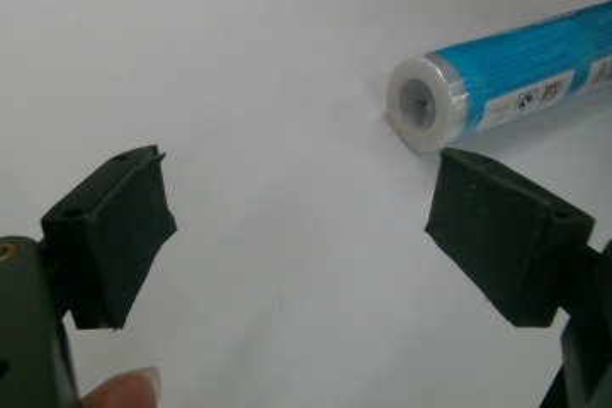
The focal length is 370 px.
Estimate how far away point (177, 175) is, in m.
0.22
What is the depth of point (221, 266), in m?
0.20
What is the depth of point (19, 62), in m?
0.26
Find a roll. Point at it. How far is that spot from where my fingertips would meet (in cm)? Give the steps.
Where the fingertips would meet: pixel (295, 188), depth ≈ 10.8 cm
Roll: pixel (515, 72), depth ≈ 21.7 cm
Forward = object depth - fingertip depth = 21.7 - 10.8 = 10.9 cm
Right of the fingertips ≈ 13.6 cm
Down from the fingertips ≈ -7.4 cm
Total distance = sqrt(forward^2 + right^2 + down^2) = sqrt(10.9^2 + 13.6^2 + (-7.4)^2) = 18.9 cm
